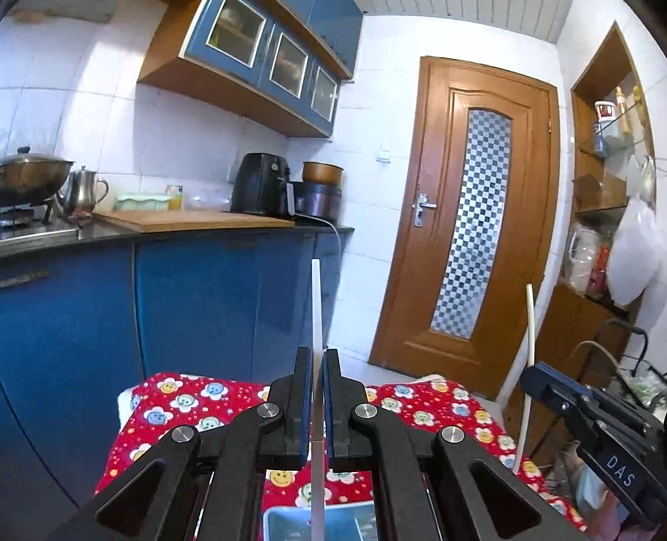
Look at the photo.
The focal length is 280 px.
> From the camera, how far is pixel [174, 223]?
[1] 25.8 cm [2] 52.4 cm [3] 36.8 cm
2
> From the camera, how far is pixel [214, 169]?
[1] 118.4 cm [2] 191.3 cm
1
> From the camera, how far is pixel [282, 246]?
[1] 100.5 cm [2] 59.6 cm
1
